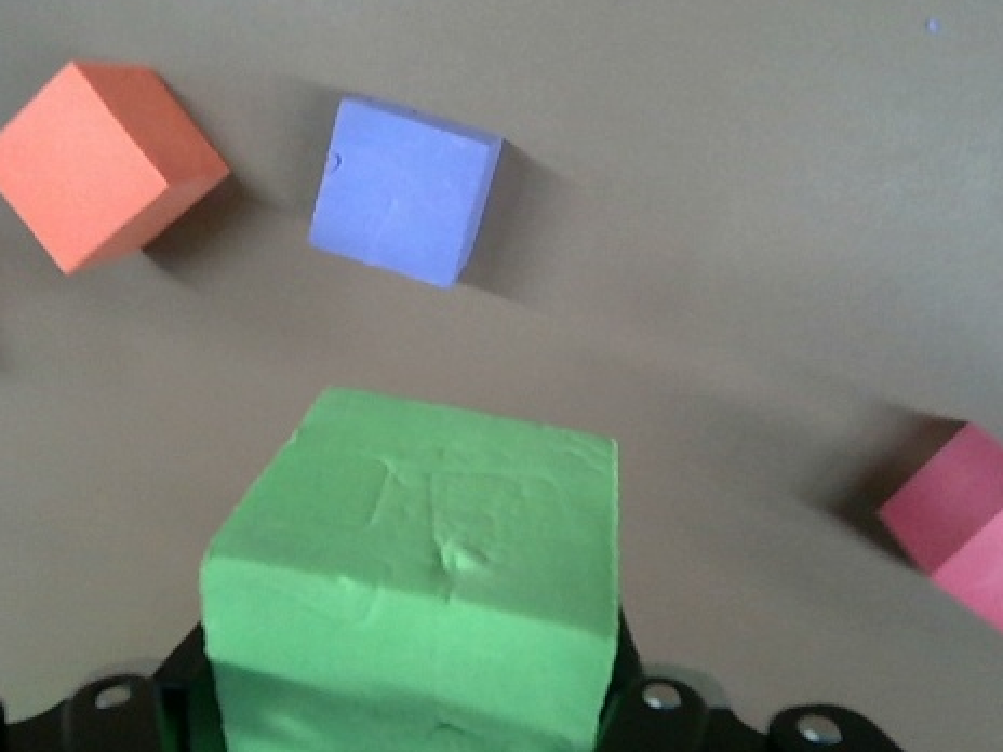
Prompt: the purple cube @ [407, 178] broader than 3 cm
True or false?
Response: true

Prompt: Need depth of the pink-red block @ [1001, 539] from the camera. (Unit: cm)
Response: ~33.2 cm

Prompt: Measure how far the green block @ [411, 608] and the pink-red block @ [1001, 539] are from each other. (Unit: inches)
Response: ~12.3 in

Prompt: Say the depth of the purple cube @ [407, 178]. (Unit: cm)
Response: ~32.0 cm

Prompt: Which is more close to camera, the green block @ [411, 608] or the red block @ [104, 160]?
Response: the green block

